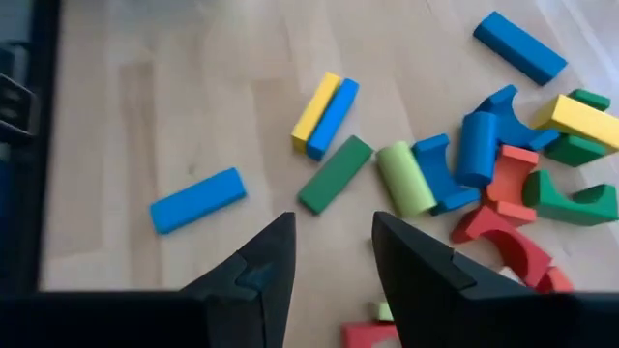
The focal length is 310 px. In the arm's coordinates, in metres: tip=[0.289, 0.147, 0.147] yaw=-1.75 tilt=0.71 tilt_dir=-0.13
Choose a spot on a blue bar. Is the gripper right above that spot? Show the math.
Blue bar: at (191, 203)
Spot straight below the gripper: (329, 261)
Offset right in the image: about -0.109 m
Offset up in the image: about 0.043 m
Image right, in the arm's axes = (cos(yaw), sin(yaw)) = (cos(-1.75), sin(-1.75)) = (-0.178, -0.984)
Image up, in the arm's axes = (-sin(yaw), cos(yaw)) = (0.984, -0.178)
Move = offset right * image right + offset up * image up = -0.109 * (-0.178, -0.984) + 0.043 * (0.984, -0.178) = (0.062, 0.100) m
New position = tip + move = (0.289, 0.147) + (0.062, 0.100) = (0.351, 0.247) m
Distance to move = sqrt(0.062^2 + 0.100^2) = 0.118 m
Lined up (within 0.02 m)? 0.118 >= 0.02, so no
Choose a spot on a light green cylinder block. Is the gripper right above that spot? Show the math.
Light green cylinder block: at (402, 175)
Spot straight below the gripper: (329, 261)
Offset right in the image: about 0.060 m
Offset up in the image: about 0.066 m
Image right, in the arm's axes = (cos(yaw), sin(yaw)) = (cos(-1.75), sin(-1.75)) = (-0.178, -0.984)
Image up, in the arm's axes = (-sin(yaw), cos(yaw)) = (0.984, -0.178)
Move = offset right * image right + offset up * image up = 0.060 * (-0.178, -0.984) + 0.066 * (0.984, -0.178) = (0.054, -0.071) m
New position = tip + move = (0.289, 0.147) + (0.054, -0.071) = (0.343, 0.076) m
Distance to move = sqrt(0.054^2 + (-0.071)^2) = 0.089 m
Lined up (within 0.02 m)? 0.089 >= 0.02, so no
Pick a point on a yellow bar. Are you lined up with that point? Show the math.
Yellow bar: at (314, 109)
Spot straight below the gripper: (329, 261)
Offset right in the image: about -0.011 m
Offset up in the image: about 0.125 m
Image right, in the arm's axes = (cos(yaw), sin(yaw)) = (cos(-1.75), sin(-1.75)) = (-0.178, -0.984)
Image up, in the arm's axes = (-sin(yaw), cos(yaw)) = (0.984, -0.178)
Move = offset right * image right + offset up * image up = -0.011 * (-0.178, -0.984) + 0.125 * (0.984, -0.178) = (0.125, -0.011) m
New position = tip + move = (0.289, 0.147) + (0.125, -0.011) = (0.414, 0.136) m
Distance to move = sqrt(0.125^2 + (-0.011)^2) = 0.125 m
Lined up (within 0.02 m)? 0.125 >= 0.02, so no
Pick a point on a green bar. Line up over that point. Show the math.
Green bar: at (351, 156)
Spot straight below the gripper: (329, 261)
Offset right in the image: about 0.020 m
Offset up in the image: about 0.086 m
Image right, in the arm's axes = (cos(yaw), sin(yaw)) = (cos(-1.75), sin(-1.75)) = (-0.178, -0.984)
Image up, in the arm's axes = (-sin(yaw), cos(yaw)) = (0.984, -0.178)
Move = offset right * image right + offset up * image up = 0.020 * (-0.178, -0.984) + 0.086 * (0.984, -0.178) = (0.081, -0.035) m
New position = tip + move = (0.289, 0.147) + (0.081, -0.035) = (0.370, 0.112) m
Distance to move = sqrt(0.081^2 + (-0.035)^2) = 0.088 m
Lined up before moving (within 0.02 m)? 0.088 >= 0.02, so no
